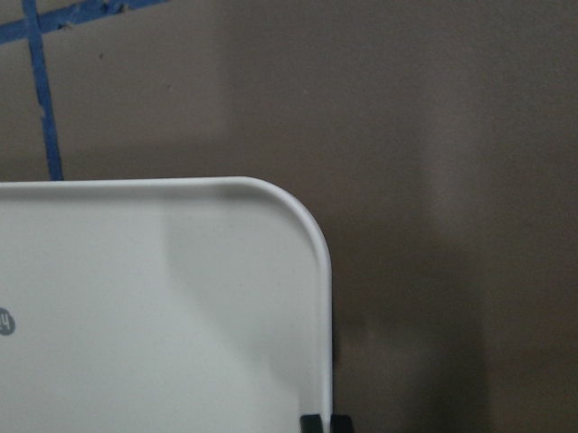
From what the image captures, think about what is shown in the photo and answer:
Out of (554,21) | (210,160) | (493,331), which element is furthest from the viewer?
(210,160)

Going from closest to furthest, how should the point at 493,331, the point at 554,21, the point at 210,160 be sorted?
the point at 554,21 → the point at 493,331 → the point at 210,160

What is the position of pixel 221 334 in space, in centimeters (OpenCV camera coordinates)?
(-3.0, 5.2, 18.5)

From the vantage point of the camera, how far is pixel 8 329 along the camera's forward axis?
0.711 feet

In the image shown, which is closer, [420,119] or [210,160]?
[420,119]

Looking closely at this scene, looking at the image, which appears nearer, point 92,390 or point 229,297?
point 229,297

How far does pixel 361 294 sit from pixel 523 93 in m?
0.100

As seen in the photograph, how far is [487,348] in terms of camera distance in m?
0.168

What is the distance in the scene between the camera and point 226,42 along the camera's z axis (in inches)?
7.33

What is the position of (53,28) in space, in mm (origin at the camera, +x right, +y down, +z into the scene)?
(-123, -99, 219)

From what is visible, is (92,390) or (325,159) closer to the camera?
(325,159)

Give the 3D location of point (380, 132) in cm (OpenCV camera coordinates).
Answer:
(3.7, -3.4, 16.9)

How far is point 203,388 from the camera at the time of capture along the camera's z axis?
188 millimetres

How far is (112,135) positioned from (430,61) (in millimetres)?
157

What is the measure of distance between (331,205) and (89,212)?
118 mm

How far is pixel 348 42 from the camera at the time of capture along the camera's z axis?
0.168 meters

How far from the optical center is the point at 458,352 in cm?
17.2

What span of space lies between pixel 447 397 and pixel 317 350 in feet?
0.195

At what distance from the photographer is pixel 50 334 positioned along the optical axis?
0.210 m

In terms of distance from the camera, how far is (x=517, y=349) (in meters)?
0.164

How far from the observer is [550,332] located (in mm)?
159

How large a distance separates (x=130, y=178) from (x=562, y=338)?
0.205 meters

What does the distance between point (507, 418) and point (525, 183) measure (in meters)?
0.096
